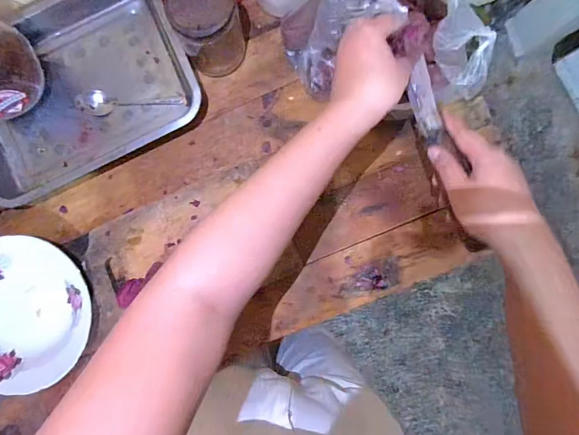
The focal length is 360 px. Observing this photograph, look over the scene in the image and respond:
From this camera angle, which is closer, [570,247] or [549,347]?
[549,347]

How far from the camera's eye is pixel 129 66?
52.6 centimetres

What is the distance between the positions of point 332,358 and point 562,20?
1205 millimetres

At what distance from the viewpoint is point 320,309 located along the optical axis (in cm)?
53.4

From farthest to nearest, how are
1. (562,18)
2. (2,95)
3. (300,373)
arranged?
(562,18) > (300,373) > (2,95)

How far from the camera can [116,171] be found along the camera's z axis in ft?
1.732

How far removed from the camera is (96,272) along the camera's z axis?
20.04 inches

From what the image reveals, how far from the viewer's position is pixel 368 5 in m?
0.397

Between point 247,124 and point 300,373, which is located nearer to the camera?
point 247,124

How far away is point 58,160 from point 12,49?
155 mm

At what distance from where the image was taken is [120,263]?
0.512 meters

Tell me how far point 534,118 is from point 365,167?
1.055 metres

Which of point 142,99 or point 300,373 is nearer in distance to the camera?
point 142,99

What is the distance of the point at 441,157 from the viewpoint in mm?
366

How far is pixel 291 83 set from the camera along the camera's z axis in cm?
53.9

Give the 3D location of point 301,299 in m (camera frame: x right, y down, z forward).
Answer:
(0.016, 0.119, 0.531)

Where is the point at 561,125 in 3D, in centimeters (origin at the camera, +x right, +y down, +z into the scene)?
(88.3, -30.1, 127.8)

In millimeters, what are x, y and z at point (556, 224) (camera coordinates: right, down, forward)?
(911, 24, 1343)

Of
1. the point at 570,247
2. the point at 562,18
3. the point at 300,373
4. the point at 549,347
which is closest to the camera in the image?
the point at 549,347

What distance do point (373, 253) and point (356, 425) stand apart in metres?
0.223

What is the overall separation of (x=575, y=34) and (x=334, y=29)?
113.1 cm

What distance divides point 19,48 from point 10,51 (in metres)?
0.015

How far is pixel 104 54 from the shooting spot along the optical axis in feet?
1.733
